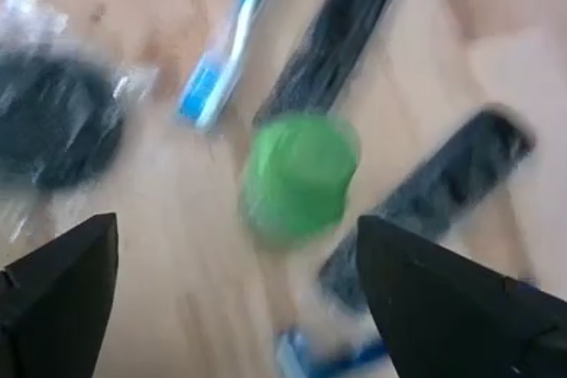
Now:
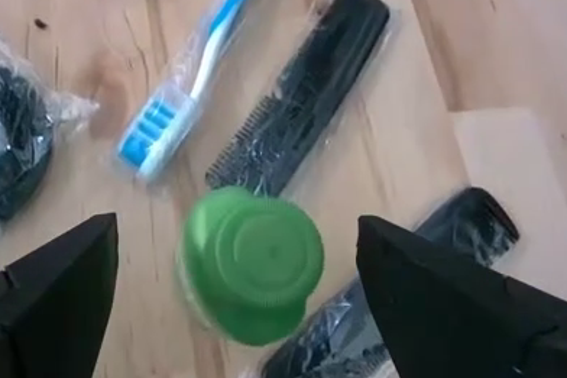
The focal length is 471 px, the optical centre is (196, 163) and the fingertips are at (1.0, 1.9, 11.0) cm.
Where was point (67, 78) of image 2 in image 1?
[128, 55]
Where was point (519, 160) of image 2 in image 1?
[533, 76]
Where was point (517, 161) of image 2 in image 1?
[530, 78]
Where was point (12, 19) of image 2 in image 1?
[75, 11]
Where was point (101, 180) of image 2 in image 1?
[167, 134]
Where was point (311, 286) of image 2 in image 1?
[348, 178]
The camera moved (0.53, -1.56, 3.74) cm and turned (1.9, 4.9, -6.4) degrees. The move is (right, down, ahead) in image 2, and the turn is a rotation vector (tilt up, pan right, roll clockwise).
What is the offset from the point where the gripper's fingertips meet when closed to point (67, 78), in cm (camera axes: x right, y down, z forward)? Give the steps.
Same point in image 1: (128, 55)
Lens distortion: small
Without the rotation = (128, 55) rotated by (-1.9, -4.9, 6.4) degrees = (99, 61)
Disparity in x = 99 - 67 = 32 px
Pixels from centre = 99 - 196 = -97 px
Depth = (focal length × move right - pixels from centre × move ahead) / disparity = (471 × 0.53 - (-97) × 3.74) / 32 = (249.63 - (-362.78)) / 32 = 612.41 / 32 = 19.1 cm
Right of the camera = (x - centre x) × depth / focal length = (67 - 196) × 19.1 / 471 = -5.2 cm
Down from the camera = (y - centre y) × depth / focal length = (78 - 163) × 19.1 / 471 = -3.4 cm
From the fingertips = (right, down, depth) - fingertips = (-5.2, -3.4, 19.1) - (1.0, 1.9, 11.0) = (-6.2, -5.3, 8.1) cm
Between the fingers? no
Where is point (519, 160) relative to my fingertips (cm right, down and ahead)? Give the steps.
Same point in image 1: (533, 76)
Lens distortion: small
Without the rotation = (533, 76) rotated by (-1.9, -4.9, 6.4) degrees = (480, 130)
Disparity in x = 480 - 519 = -39 px
Pixels from centre = 480 - 196 = 284 px
Depth = (focal length × move right - pixels from centre × move ahead) / disparity = (471 × 0.53 - 284 × 3.74) / (-39) = (249.63 - 1062.16) / (-39) = -812.53 / (-39) = 20.8 cm
Right of the camera ≈ 14.5 cm
Down from the camera ≈ -0.1 cm
From the fingertips = (right, down, depth) - fingertips = (14.5, -0.1, 20.8) - (1.0, 1.9, 11.0) = (13.5, -2.0, 9.8) cm
Between the fingers? no
